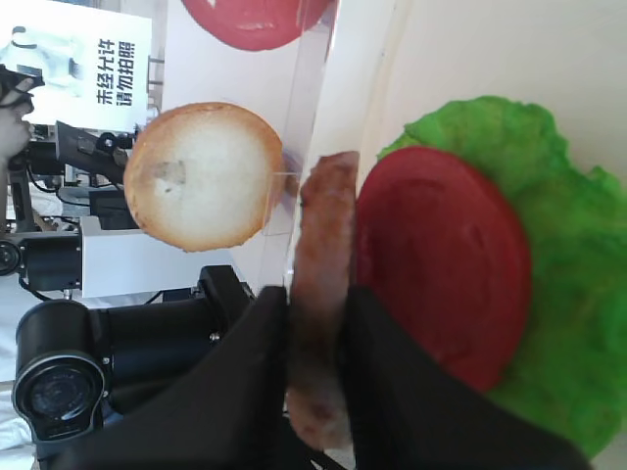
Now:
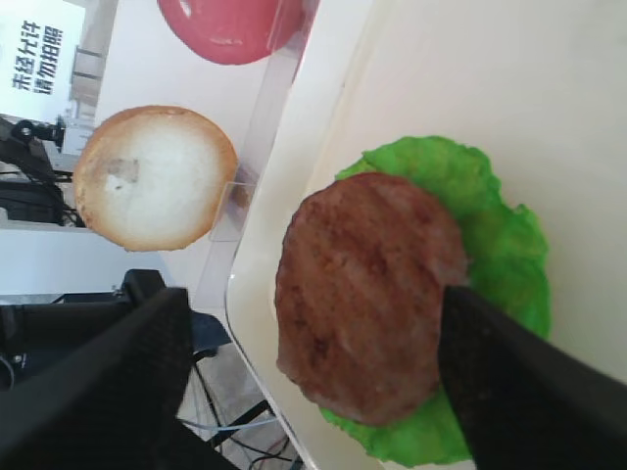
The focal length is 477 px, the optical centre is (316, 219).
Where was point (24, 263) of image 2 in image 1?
[117, 266]
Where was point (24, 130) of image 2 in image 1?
[107, 142]
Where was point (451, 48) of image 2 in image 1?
out of view
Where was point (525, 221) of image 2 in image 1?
[603, 188]
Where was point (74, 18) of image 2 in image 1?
[143, 29]
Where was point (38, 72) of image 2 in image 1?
[118, 86]
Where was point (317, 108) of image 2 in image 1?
[357, 82]
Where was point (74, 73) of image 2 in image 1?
[150, 83]
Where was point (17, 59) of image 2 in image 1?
[98, 76]
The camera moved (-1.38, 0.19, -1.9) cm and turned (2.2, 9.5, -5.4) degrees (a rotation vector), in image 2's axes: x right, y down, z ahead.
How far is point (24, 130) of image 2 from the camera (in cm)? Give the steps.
Same point in image 1: (107, 142)
Lens distortion: small
With the camera's turn undone = (107, 142) rotated by (-2.2, -9.5, 5.4) degrees = (15, 130)
Disparity in x = 15 - 24 = -9 px, too small to triangulate
Depth by eye ≈ 110.4 cm
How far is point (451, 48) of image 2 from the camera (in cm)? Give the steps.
Same point in image 1: out of view, so can't triangulate
Depth by eye ≈ 19.4 cm
